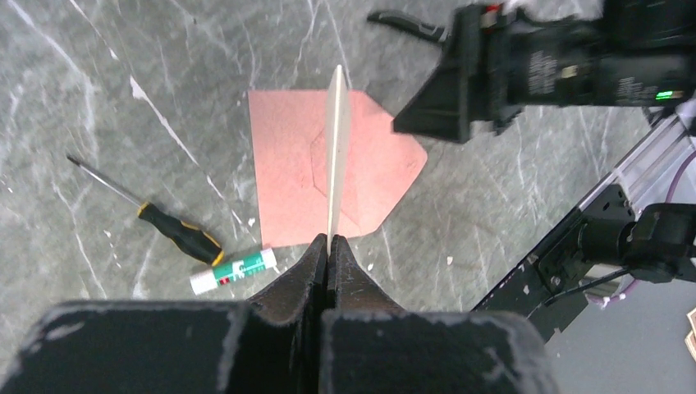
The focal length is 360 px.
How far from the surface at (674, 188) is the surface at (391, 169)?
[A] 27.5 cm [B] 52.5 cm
B
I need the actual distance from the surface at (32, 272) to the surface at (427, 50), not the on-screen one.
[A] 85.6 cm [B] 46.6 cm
B
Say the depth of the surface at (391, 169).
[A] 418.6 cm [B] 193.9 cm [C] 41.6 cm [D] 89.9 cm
C
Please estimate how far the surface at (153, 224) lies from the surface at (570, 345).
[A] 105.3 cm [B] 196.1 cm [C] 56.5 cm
C
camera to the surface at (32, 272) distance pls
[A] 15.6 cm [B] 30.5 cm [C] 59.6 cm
B
